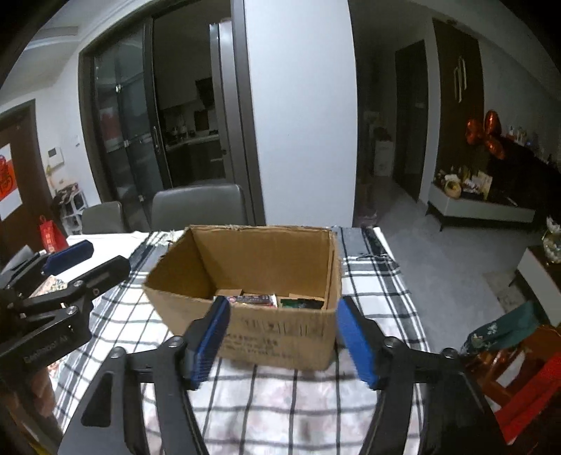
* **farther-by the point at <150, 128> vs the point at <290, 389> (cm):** 95
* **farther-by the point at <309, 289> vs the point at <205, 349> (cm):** 29
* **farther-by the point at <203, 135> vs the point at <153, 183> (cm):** 167
